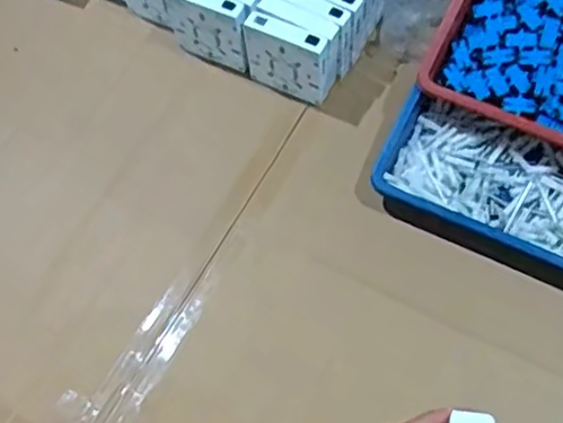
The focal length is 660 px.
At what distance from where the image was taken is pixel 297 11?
0.648m

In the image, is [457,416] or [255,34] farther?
[255,34]

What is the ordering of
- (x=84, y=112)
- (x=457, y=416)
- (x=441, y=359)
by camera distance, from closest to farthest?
(x=457, y=416), (x=441, y=359), (x=84, y=112)

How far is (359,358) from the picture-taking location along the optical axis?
1.975ft

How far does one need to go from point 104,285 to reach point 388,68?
370 millimetres

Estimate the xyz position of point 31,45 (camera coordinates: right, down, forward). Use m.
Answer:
(-0.296, -0.196, 0.788)

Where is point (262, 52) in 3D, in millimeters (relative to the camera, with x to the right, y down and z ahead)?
(-19, -161, 674)

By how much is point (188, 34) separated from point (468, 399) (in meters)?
0.461

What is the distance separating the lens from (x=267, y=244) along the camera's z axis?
635 millimetres

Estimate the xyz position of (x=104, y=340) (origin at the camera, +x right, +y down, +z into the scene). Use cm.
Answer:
(-16.1, 11.7, 60.3)

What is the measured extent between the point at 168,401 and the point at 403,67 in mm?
414

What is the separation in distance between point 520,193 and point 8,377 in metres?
0.499

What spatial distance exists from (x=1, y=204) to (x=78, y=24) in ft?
0.808

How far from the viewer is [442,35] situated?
24.59 inches

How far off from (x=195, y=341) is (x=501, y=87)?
0.365m

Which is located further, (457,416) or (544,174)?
(544,174)

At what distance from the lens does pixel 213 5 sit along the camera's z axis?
25.98 inches

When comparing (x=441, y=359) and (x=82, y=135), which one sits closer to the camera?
(x=441, y=359)

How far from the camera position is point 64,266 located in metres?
0.646

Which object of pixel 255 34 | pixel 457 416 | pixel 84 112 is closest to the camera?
pixel 457 416

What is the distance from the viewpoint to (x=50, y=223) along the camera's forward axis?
67.2 centimetres

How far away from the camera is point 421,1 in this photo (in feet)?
2.281

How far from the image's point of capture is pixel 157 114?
0.729 meters
